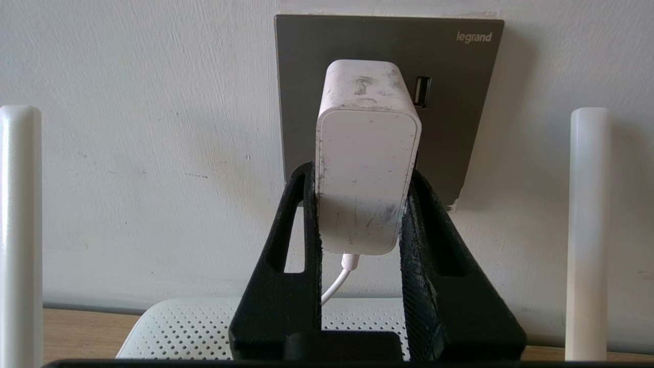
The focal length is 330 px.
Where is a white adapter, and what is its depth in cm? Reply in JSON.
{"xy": [365, 169], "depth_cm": 10.9}
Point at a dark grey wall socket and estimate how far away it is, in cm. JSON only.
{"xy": [460, 102], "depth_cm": 14.7}
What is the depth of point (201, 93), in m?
0.166
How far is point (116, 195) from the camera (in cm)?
20.5
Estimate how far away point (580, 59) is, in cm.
14.1
